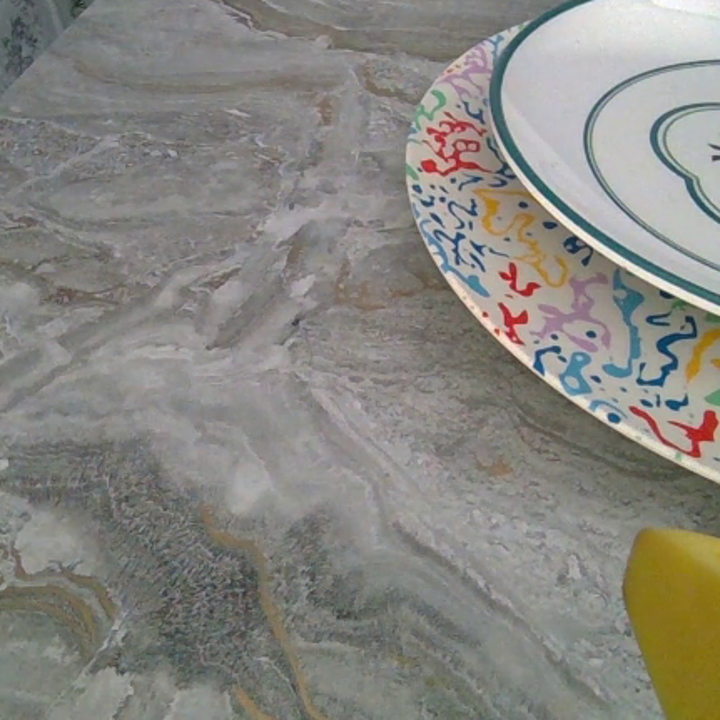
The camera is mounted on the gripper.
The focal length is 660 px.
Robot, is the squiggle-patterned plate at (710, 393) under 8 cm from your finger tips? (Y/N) N.
